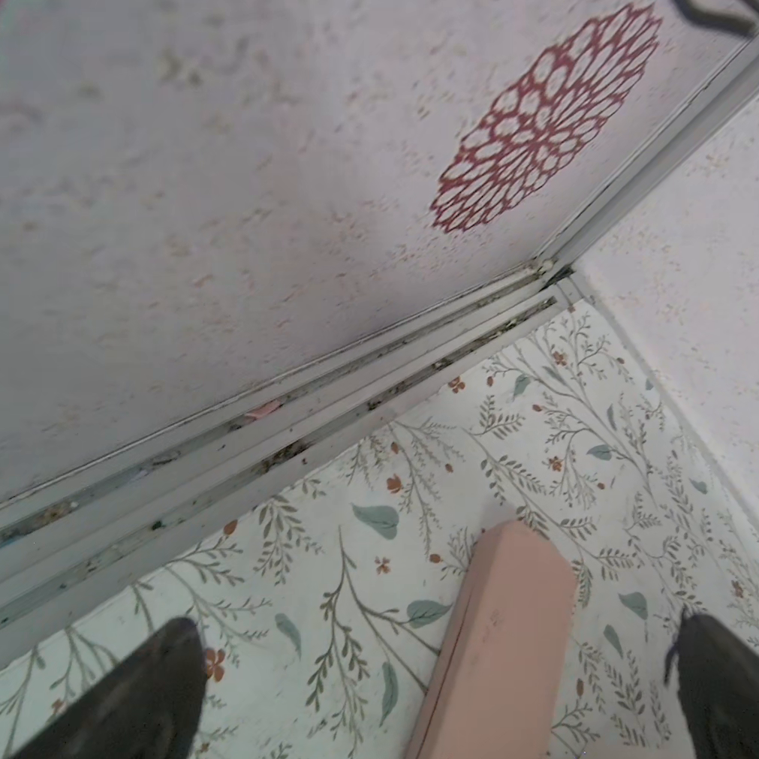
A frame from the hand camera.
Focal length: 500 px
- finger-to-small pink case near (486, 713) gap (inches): 8.6
